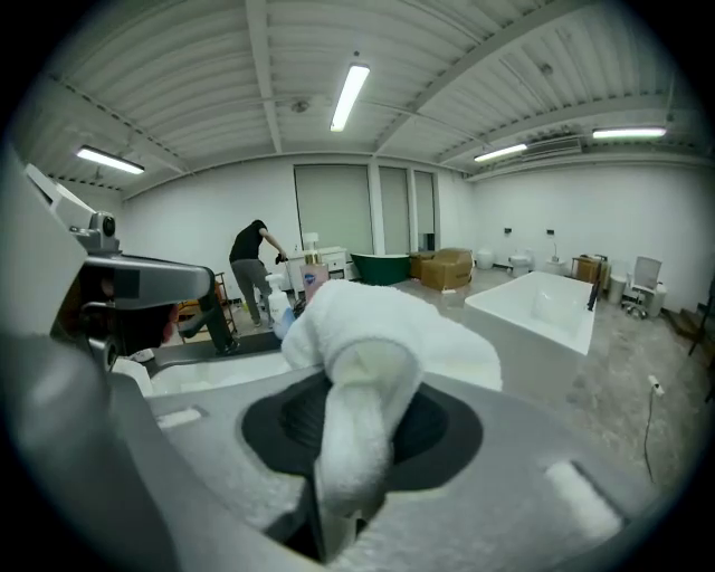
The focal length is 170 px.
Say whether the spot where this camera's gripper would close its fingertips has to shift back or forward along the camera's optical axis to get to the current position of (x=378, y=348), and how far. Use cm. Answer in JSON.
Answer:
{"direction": "back", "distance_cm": 3.6}

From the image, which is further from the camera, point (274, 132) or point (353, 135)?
point (353, 135)

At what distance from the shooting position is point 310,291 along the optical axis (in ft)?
1.268

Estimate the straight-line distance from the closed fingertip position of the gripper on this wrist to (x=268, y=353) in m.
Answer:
0.372

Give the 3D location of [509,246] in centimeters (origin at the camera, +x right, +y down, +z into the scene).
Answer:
(379.9, -88.7, 351.7)

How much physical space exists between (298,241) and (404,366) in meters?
3.366

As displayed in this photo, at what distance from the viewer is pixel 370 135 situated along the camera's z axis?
258.4 centimetres

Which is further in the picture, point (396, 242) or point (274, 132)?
point (396, 242)

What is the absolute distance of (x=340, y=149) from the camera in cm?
273.5

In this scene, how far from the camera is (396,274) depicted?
3355mm

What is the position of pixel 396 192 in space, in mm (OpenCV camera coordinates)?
(781, -2052, 3656)

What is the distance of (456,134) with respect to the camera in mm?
2366

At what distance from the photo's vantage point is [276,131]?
179.7 centimetres

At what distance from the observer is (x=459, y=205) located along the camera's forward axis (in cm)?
410.1

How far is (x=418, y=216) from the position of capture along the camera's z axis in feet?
13.091

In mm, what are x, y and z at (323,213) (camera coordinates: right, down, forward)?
(-789, -1353, 3255)

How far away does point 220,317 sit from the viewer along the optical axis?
34.7 cm

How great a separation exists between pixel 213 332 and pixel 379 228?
11.730 ft

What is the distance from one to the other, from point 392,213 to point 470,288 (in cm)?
232.8

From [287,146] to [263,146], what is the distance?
1.461 feet

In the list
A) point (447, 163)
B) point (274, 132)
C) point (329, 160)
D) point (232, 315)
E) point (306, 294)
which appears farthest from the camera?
point (447, 163)

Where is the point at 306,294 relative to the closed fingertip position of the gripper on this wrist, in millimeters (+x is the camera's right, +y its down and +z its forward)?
(-127, -20, 289)

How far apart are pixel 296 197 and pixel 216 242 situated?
5.813ft

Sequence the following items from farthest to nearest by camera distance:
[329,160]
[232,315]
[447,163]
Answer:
[447,163] > [329,160] > [232,315]

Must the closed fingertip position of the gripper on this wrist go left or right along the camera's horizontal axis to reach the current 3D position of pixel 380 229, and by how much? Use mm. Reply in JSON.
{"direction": "right", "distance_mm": 400}

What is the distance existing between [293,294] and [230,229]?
1.728 metres

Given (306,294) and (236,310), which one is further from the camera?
(236,310)
